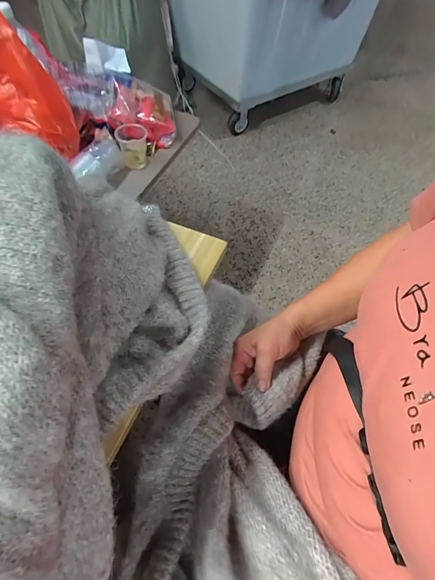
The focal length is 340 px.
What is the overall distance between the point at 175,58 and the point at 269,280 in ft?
4.31

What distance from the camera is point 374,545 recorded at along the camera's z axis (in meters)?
0.25

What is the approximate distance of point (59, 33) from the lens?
1286 millimetres

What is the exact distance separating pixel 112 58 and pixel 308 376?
34.08 inches

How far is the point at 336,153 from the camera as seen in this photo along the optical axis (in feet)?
5.63

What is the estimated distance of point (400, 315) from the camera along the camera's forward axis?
0.23m

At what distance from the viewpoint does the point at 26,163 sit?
0.855 feet

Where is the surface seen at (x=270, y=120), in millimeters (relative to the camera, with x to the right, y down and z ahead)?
(274, -877, 1803)

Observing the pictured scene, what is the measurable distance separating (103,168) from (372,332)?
0.66m

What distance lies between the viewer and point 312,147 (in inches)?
68.03

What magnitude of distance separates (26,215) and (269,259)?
114.9cm

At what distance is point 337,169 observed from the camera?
1644 mm

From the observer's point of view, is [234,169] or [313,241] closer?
[313,241]

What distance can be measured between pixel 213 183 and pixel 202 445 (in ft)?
4.42

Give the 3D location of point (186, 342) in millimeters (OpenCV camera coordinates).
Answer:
(-29, 51, 323)

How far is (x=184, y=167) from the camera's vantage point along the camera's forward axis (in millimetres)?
1552

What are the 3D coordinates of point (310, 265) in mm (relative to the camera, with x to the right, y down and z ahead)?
(360, -93, 1327)

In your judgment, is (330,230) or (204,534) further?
(330,230)

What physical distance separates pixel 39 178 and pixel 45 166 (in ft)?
0.05

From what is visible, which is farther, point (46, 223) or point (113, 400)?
point (113, 400)

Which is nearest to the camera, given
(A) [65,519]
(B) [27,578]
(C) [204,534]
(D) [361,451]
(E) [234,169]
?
(B) [27,578]

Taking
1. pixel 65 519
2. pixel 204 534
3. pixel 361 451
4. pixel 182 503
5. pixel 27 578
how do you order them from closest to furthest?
pixel 27 578, pixel 65 519, pixel 361 451, pixel 204 534, pixel 182 503

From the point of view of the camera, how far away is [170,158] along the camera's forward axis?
0.82 m
